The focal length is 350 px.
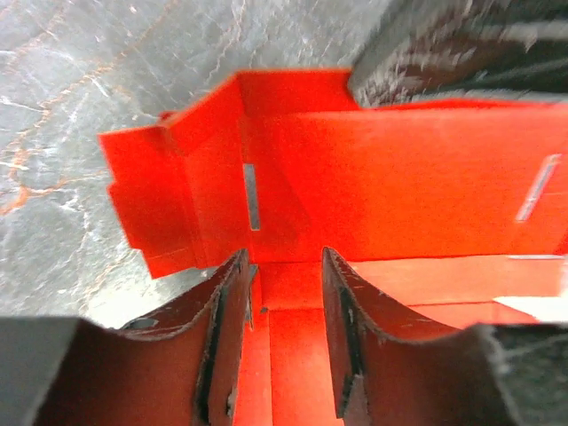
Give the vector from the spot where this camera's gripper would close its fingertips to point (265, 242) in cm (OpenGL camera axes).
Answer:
(-0.9, 0.6, -1.6)

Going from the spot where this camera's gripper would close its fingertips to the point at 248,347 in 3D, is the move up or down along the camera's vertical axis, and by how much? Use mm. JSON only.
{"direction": "down", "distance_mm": 47}

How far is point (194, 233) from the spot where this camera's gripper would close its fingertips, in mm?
43

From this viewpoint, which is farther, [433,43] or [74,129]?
[74,129]

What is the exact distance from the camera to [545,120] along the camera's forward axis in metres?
0.129

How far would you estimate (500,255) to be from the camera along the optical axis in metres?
0.171

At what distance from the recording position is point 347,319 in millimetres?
91

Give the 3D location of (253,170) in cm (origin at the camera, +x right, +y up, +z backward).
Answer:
(-1.5, 1.7, -14.0)

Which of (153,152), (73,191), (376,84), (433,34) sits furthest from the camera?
(73,191)

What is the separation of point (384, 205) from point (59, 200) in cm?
14.7

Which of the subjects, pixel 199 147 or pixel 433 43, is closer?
pixel 433 43

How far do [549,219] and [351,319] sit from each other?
130 millimetres

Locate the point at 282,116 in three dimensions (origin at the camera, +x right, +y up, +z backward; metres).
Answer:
(-0.002, 0.035, -0.125)

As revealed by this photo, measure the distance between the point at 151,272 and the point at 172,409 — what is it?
10.8 centimetres

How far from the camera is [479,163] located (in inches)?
5.52

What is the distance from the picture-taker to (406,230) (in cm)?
16.2

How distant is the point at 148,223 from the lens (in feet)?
0.476

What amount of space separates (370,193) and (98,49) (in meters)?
0.144

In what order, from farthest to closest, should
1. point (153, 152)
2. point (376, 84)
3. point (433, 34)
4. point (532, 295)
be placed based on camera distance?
point (532, 295) → point (153, 152) → point (376, 84) → point (433, 34)

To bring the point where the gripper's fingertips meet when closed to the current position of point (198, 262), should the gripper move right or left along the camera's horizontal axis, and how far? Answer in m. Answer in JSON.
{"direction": "left", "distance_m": 0.042}

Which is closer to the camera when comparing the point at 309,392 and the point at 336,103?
the point at 336,103

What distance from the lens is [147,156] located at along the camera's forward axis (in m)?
0.129

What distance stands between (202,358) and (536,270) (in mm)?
176

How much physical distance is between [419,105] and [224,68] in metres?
0.104

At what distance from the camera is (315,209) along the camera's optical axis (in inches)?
6.05

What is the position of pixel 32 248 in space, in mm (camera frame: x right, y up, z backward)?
(-114, -16, -153)

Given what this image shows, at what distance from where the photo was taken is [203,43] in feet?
0.583
